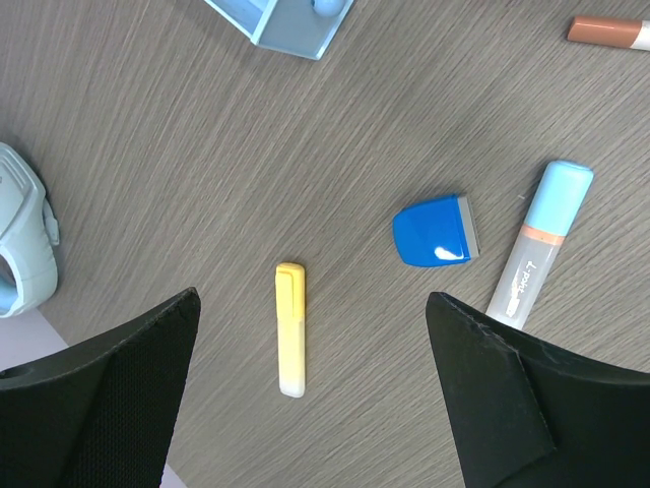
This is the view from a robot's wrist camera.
The spot at column 509, row 207 lies at roughly 0.249 m from the camera.
The z-distance from the camera to the spot at column 597, row 215 is 0.230 m.
The distance from the camera to the spot at column 203, row 54 comes out to 0.311 m.
